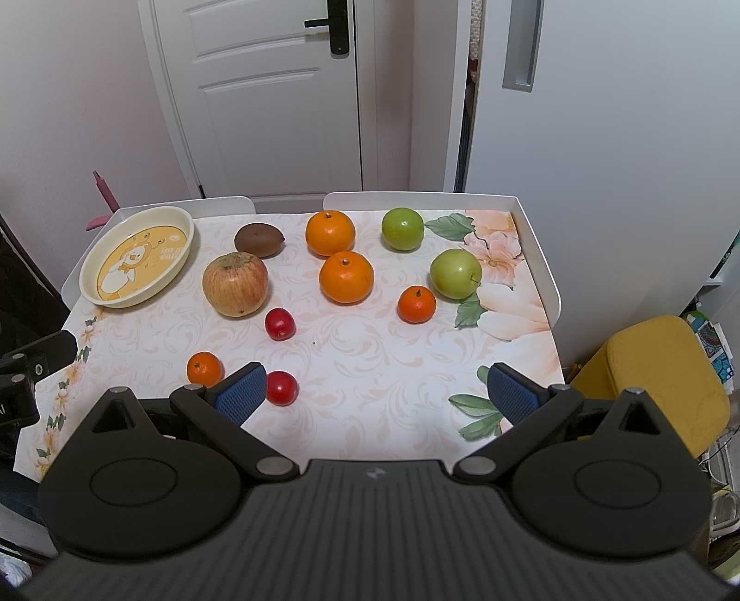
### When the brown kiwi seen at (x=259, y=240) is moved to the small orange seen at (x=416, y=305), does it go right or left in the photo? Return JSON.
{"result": "right"}

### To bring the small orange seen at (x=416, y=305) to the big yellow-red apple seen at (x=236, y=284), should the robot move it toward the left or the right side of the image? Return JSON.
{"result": "left"}

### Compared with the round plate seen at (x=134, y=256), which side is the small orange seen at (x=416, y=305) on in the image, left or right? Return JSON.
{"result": "right"}

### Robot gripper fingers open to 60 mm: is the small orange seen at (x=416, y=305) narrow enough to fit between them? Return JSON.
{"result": true}

